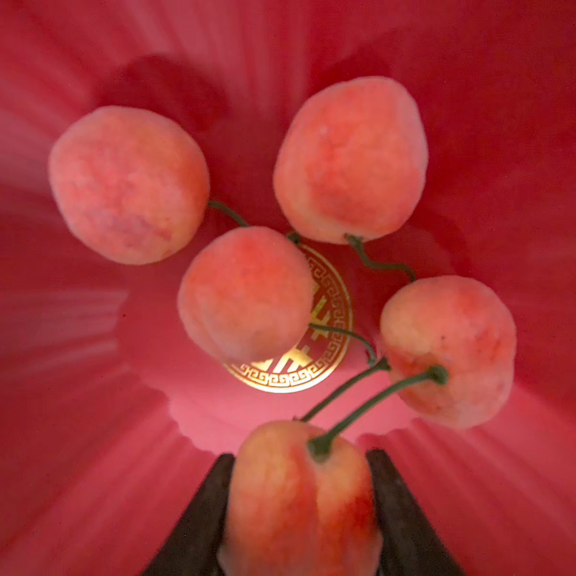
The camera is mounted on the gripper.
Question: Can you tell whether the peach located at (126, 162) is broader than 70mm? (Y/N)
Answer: N

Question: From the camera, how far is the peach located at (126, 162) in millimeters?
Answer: Looks like 81mm.

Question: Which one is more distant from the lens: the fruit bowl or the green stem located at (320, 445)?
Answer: The farther one is the fruit bowl.

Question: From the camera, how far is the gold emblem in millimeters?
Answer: Roughly 133mm.

